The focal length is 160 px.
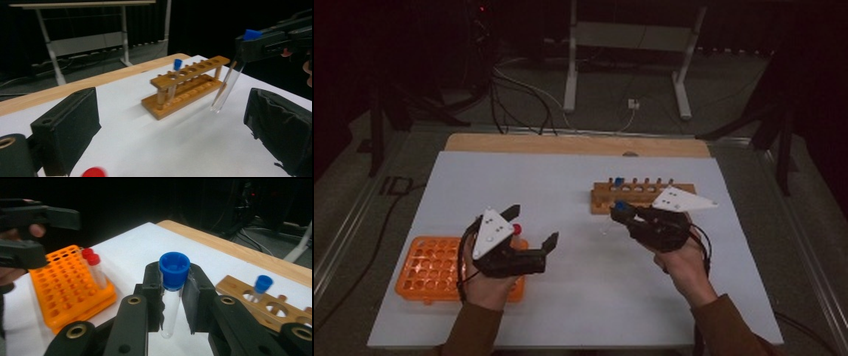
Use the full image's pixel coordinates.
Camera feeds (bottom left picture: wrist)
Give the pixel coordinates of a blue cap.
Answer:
[174, 270]

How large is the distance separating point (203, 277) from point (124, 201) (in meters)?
1.195

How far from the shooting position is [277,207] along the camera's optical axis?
4.655ft

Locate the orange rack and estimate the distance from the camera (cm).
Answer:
[67, 288], 31.8 cm

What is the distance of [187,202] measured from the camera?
155.1cm

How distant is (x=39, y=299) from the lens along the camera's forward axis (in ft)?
0.971

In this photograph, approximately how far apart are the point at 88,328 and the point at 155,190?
1.544m

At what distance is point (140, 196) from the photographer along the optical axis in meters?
1.277

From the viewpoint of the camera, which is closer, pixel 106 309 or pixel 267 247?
pixel 106 309

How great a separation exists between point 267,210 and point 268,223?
13.9 centimetres

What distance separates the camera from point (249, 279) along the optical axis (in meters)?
0.352

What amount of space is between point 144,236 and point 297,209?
1.875 metres

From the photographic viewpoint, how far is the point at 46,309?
0.899 ft

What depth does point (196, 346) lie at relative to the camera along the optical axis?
0.824 ft

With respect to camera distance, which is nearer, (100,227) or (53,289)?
(53,289)

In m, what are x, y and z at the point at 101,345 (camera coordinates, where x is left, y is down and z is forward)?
(0.020, 0.029, 0.059)

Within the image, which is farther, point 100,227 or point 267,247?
point 267,247

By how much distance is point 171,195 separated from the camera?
5.032 feet

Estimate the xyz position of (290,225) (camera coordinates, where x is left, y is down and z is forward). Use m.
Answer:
(-1.492, -0.463, 1.753)
